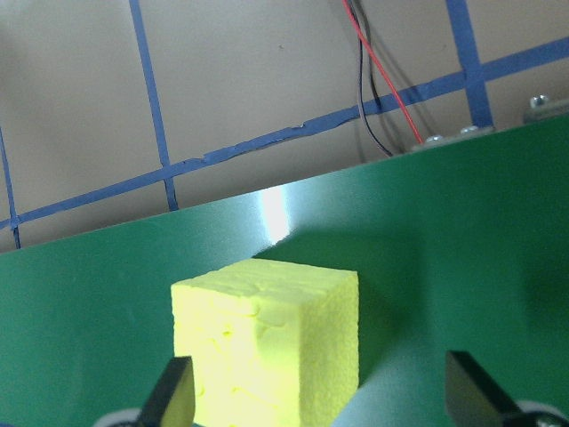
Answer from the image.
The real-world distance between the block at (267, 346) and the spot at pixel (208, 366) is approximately 33 mm.
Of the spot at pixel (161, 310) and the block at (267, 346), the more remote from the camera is the spot at pixel (161, 310).
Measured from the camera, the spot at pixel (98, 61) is 372 mm away.
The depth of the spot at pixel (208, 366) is 170 mm.
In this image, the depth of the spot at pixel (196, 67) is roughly 318 mm.
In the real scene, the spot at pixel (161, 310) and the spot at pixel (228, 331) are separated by 112 mm, point to point.
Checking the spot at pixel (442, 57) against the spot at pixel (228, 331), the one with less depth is the spot at pixel (228, 331).
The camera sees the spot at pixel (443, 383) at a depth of 179 mm.
